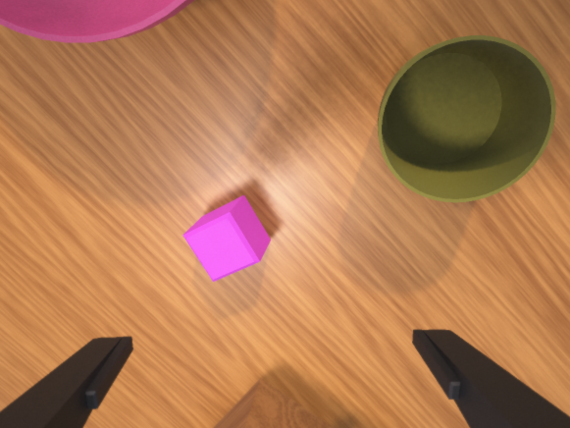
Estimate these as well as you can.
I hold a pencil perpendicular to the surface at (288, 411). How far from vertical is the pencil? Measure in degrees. approximately 90 deg
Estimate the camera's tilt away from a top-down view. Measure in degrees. approximately 24 deg
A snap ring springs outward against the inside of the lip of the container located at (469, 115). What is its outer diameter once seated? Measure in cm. approximately 4.2 cm
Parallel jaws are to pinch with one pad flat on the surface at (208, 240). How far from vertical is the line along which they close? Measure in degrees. approximately 0 deg
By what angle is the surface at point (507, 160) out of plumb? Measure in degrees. approximately 4 deg
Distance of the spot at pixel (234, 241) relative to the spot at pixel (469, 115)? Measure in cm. approximately 9.1 cm
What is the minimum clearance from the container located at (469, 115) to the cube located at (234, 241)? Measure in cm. approximately 5.7 cm
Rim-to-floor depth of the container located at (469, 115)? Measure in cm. approximately 3.0 cm
